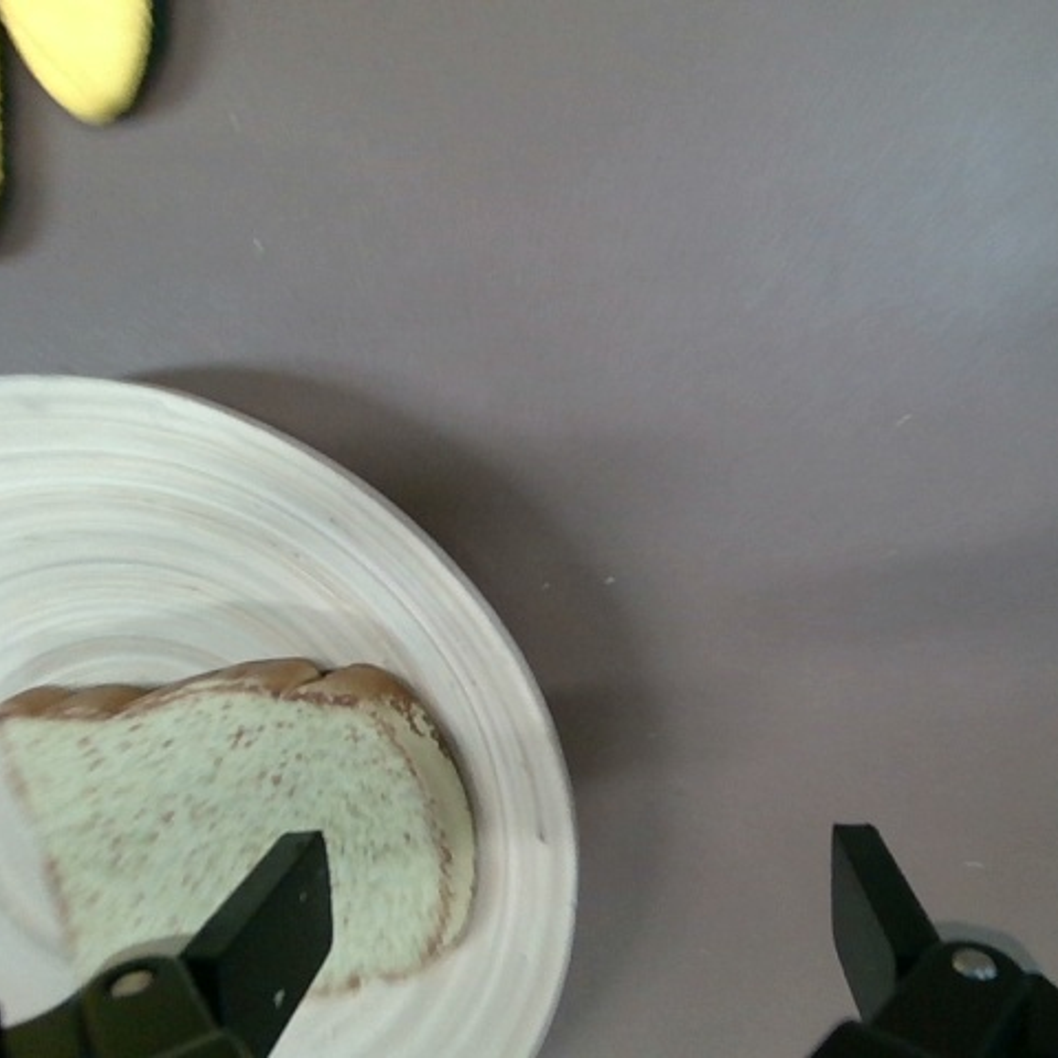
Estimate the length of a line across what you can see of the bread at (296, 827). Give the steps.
Actual size ~ 13.4 cm
Endpoints: (45, 859), (470, 806)
Size in pixels = sqrt((470 - 45)**2 + (859 - 806)**2) = 428 px
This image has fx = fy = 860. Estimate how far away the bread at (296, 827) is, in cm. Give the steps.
Distance from the camera = focal length * actual size / size in pixels = 860 * 13.4 / 428 = 26.9 cm
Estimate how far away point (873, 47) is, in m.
0.249
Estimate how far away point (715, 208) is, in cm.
25.8
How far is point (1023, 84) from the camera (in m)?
0.250
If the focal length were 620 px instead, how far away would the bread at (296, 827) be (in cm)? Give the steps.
Distance from the camera = focal length * actual size / size in pixels = 620 * 13.4 / 428 = 19.4 cm
